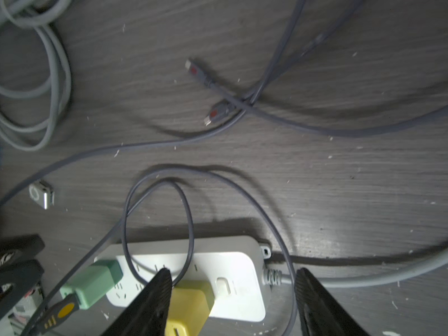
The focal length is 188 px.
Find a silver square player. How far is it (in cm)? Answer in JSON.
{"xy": [41, 194], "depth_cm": 28.7}
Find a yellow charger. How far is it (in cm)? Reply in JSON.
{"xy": [189, 305], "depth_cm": 17.2}
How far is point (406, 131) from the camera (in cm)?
13.5
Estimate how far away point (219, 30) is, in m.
0.16
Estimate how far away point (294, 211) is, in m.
0.18
